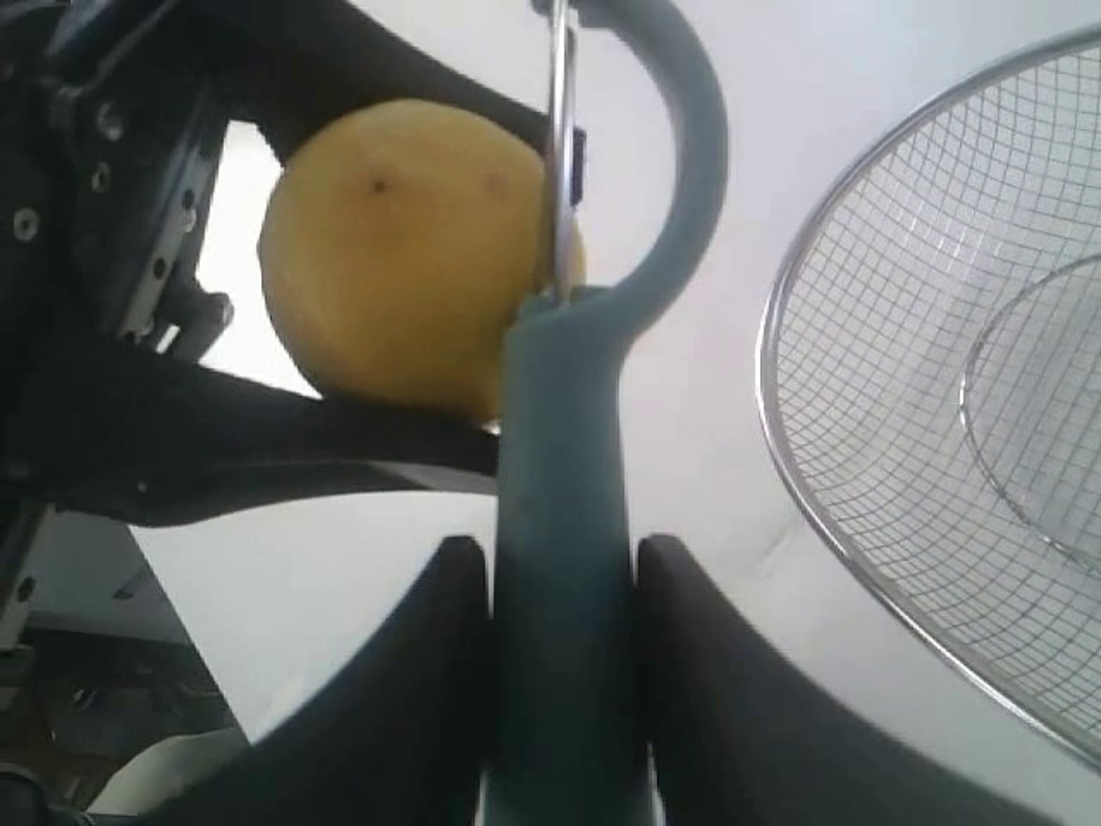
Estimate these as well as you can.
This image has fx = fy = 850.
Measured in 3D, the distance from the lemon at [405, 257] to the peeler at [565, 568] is 0.051 meters.
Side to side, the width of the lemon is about 0.043 meters.
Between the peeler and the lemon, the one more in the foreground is the peeler.
